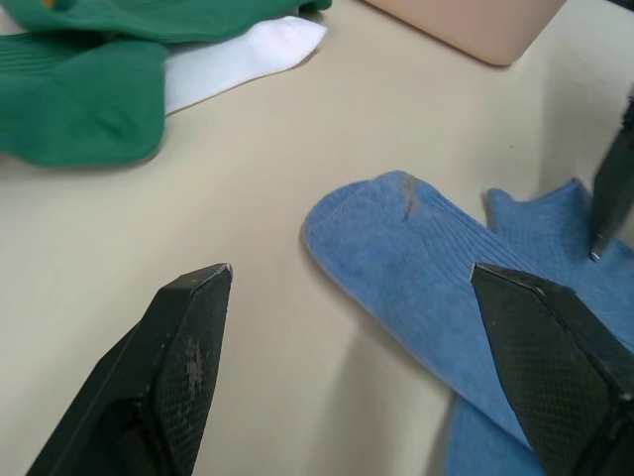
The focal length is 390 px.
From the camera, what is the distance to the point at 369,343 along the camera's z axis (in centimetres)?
14.9

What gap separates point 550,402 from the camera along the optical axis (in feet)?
0.223

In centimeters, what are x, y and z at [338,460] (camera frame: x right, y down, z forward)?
(0.7, 7.0, 12.1)

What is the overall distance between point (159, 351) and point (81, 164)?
0.131 meters

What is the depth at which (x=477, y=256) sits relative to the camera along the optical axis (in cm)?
18.0

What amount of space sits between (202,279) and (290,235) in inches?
3.54

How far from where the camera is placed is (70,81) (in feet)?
0.569

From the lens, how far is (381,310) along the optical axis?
0.153 meters

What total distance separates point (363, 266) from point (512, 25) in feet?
0.804

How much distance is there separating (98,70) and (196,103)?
1.86 inches

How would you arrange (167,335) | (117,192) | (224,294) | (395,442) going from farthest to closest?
1. (117,192)
2. (395,442)
3. (224,294)
4. (167,335)

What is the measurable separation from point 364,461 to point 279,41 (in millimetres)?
231

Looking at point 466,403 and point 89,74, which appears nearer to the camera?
point 466,403

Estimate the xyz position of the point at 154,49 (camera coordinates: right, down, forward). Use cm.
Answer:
(-8.3, -9.5, 20.2)

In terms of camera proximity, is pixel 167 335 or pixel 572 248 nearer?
pixel 167 335

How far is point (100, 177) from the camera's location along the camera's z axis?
6.73 inches

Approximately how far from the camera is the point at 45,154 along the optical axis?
155 millimetres

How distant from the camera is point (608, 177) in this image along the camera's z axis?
0.180 metres

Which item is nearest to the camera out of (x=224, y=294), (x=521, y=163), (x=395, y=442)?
(x=224, y=294)

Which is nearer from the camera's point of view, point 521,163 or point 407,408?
point 407,408

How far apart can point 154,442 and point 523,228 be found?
0.192 meters

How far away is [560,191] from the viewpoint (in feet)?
0.717

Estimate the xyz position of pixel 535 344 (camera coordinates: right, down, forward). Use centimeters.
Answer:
(4.1, 2.1, 7.3)
